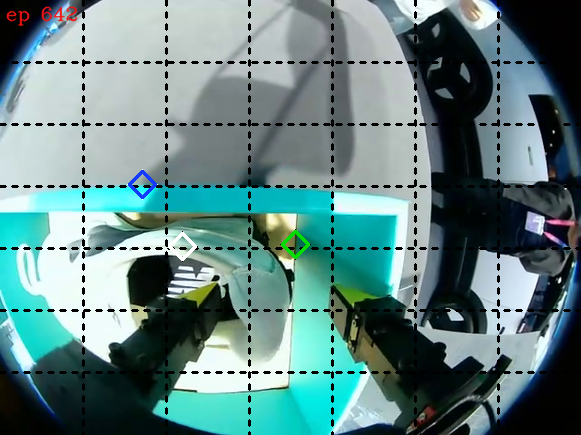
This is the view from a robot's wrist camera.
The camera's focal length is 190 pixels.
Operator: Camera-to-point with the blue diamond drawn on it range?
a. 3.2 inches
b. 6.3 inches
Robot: b
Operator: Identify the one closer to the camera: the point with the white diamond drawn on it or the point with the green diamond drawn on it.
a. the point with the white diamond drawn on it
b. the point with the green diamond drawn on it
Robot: a
